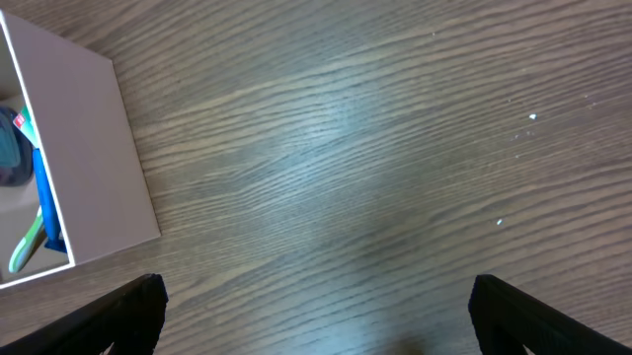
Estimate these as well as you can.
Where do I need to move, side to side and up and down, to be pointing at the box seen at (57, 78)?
7.9 inches left, 1.5 inches up
